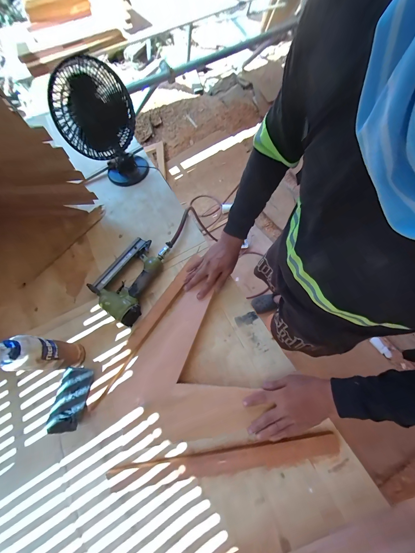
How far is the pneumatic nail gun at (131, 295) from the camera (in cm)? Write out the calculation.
Endpoints: (169, 242), (107, 313)
Real size ~ 26.5 cm
Apparent size = sqrt((169 - 107)**2 + (313 - 242)**2) = 94 px
Focal length ~ 210 px
Distance = focal length * real size / apparent size = 210 * 26.5 / 94 = 59.2 cm
